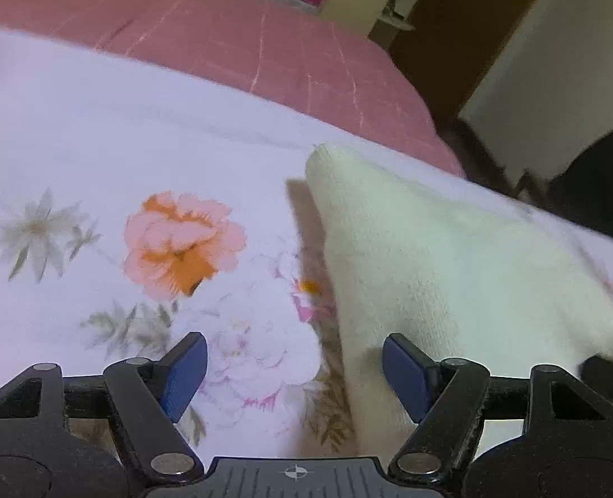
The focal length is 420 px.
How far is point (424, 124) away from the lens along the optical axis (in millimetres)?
1241

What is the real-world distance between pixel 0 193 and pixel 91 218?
0.152 ft

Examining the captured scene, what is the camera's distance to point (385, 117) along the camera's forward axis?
3.657ft

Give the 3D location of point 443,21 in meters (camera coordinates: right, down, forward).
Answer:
(0.980, -1.610, 2.561)

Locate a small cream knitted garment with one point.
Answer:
(437, 258)

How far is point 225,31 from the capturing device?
107.9cm

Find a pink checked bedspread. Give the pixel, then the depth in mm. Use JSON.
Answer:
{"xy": [195, 21], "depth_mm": 1047}

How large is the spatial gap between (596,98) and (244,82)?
2.352 metres

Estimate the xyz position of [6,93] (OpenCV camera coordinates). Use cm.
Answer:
(-17.4, -9.1, 18.7)

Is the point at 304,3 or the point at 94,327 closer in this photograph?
the point at 94,327

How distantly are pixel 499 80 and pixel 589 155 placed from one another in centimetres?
129.3

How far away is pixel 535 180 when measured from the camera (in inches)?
79.84

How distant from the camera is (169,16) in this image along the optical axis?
1.004 meters

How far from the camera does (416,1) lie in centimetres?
244.1

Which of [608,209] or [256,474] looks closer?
[256,474]

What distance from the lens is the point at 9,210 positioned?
0.147 m

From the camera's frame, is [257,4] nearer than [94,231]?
No

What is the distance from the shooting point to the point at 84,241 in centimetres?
15.9

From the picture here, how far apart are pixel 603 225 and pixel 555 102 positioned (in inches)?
42.29
